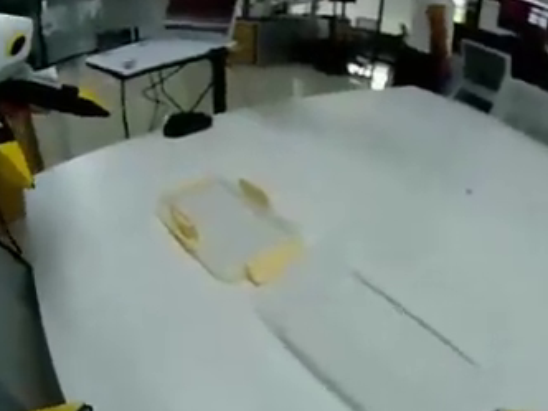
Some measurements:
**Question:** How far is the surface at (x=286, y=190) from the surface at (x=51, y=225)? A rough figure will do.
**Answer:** 326 mm.

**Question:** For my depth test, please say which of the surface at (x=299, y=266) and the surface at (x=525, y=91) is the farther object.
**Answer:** The surface at (x=525, y=91).

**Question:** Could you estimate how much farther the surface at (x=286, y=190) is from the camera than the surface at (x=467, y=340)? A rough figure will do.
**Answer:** 204 mm.

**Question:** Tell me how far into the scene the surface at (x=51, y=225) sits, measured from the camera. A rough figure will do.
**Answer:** 408 mm.

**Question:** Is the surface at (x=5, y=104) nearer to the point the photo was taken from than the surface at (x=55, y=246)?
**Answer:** Yep.

